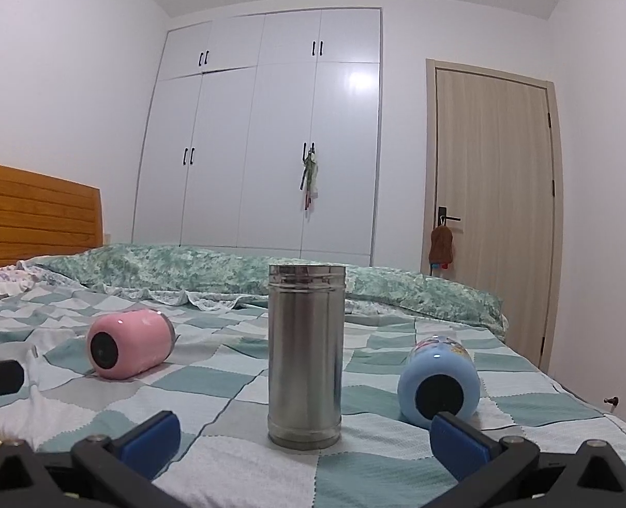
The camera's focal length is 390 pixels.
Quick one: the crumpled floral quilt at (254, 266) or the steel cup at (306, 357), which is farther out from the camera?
The crumpled floral quilt is the more distant one.

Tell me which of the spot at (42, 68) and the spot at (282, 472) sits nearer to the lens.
The spot at (282, 472) is closest.

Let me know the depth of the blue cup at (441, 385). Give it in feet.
The blue cup at (441, 385) sits about 1.0 feet away.

